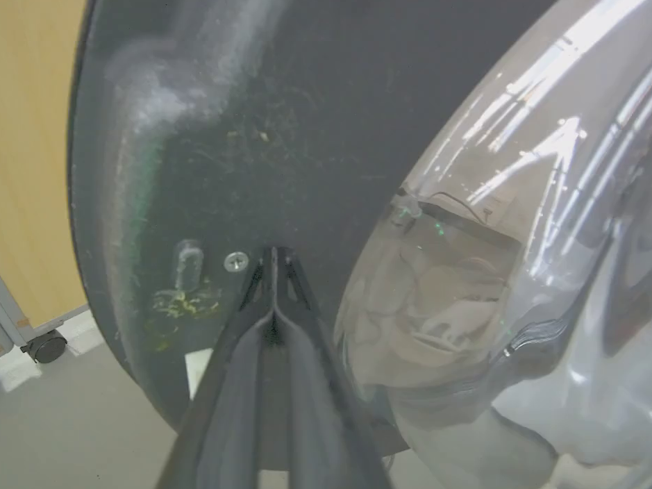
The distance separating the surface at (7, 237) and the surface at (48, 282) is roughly 4.8 inches.
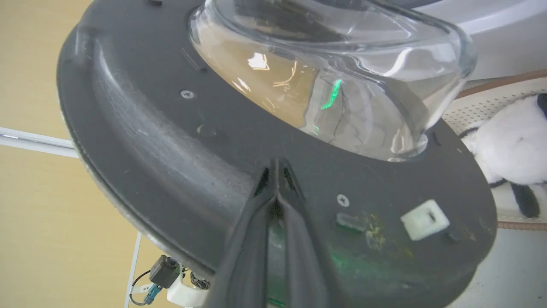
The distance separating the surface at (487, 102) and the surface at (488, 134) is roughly 2.8 inches.
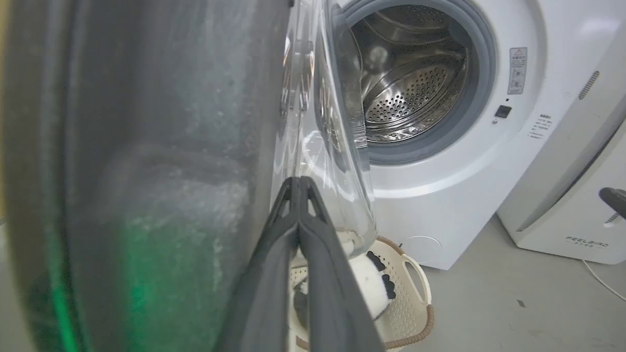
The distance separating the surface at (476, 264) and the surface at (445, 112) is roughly 21.4 inches.
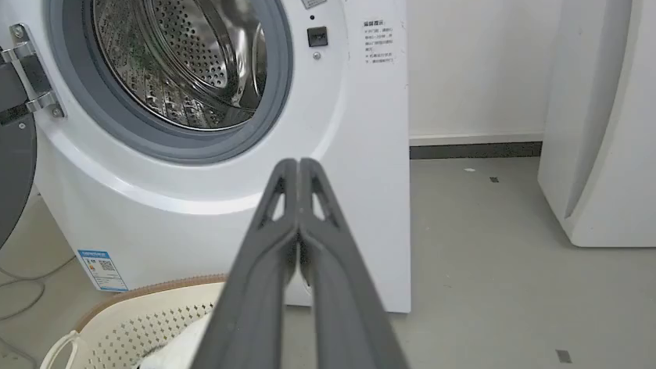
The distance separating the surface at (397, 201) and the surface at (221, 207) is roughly 10.3 inches.
